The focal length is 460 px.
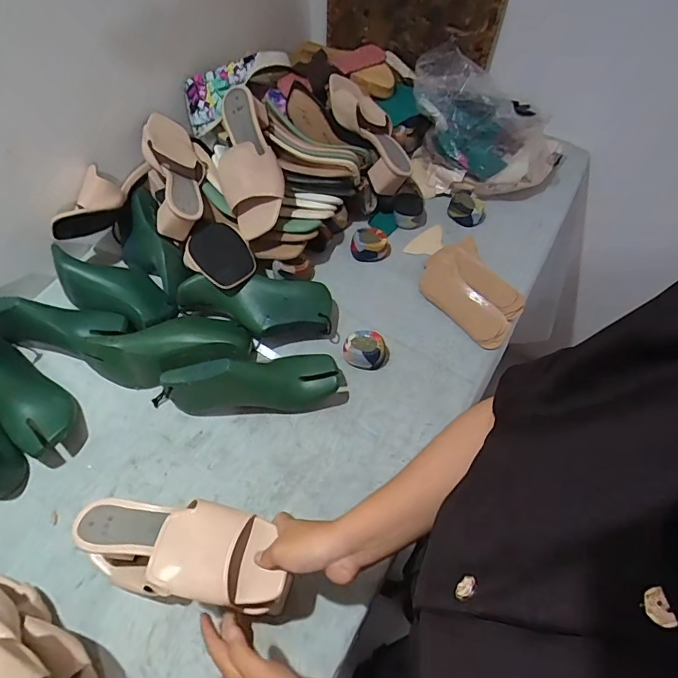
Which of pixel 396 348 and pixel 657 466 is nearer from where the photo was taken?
pixel 657 466

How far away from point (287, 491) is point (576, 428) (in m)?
0.408

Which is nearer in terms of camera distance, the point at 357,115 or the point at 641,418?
the point at 641,418

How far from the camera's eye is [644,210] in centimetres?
89.0

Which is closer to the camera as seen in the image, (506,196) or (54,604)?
(54,604)

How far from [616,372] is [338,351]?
18.31 inches

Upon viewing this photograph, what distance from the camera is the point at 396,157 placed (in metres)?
0.747

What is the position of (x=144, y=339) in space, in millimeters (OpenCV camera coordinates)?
(-269, 0, 632)

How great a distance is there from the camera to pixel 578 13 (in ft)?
2.400

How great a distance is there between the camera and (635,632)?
7.18 inches

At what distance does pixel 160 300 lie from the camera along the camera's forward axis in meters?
0.714

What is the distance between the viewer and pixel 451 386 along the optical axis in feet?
2.166

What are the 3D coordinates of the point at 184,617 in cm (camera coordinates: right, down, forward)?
(-17.5, 31.5, 51.8)

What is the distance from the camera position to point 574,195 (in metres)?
0.851

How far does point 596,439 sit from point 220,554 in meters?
0.375

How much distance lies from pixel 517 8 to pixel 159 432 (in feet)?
2.642

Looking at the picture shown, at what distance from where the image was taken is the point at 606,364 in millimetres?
269

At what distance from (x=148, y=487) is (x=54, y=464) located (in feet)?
0.430

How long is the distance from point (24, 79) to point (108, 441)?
1.585 ft

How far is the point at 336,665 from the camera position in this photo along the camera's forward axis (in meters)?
0.491

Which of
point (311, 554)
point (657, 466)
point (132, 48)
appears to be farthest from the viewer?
point (132, 48)

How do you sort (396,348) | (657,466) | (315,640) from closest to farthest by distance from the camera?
1. (657,466)
2. (315,640)
3. (396,348)

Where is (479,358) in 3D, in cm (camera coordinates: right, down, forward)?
(20.8, 2.9, 67.8)
